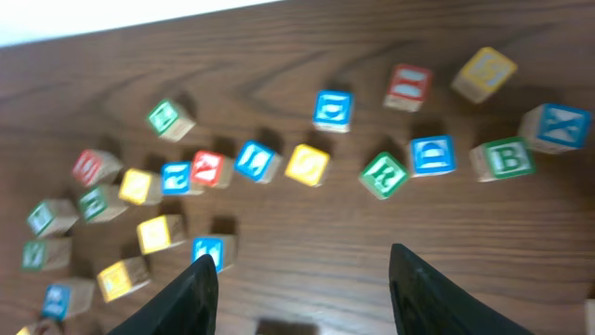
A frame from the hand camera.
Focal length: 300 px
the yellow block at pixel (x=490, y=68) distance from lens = 0.247 metres
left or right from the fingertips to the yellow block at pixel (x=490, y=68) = Right
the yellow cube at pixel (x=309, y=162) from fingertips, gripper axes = Right 0.012 metres / down 0.038 metres / forward 0.177 metres
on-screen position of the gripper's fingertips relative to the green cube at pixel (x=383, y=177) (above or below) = Below
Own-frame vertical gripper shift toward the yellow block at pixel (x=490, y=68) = Up
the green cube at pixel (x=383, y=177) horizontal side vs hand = Right
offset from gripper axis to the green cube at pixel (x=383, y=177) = Right 0.074 metres / down 0.043 metres
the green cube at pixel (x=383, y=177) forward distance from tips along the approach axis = 0.157 metres
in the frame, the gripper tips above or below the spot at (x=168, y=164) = Below
